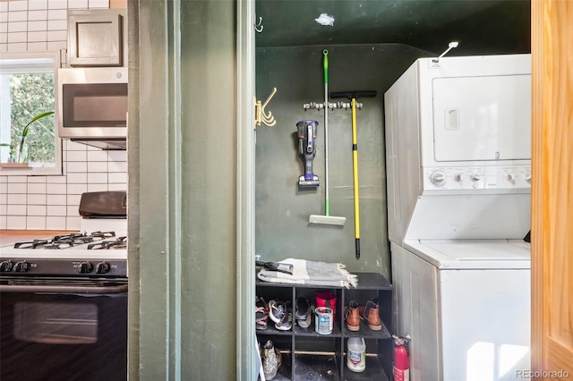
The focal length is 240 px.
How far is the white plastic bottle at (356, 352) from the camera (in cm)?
149.8
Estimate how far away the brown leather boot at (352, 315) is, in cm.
150.7
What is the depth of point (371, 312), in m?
1.51
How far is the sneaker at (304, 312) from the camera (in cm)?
155.6
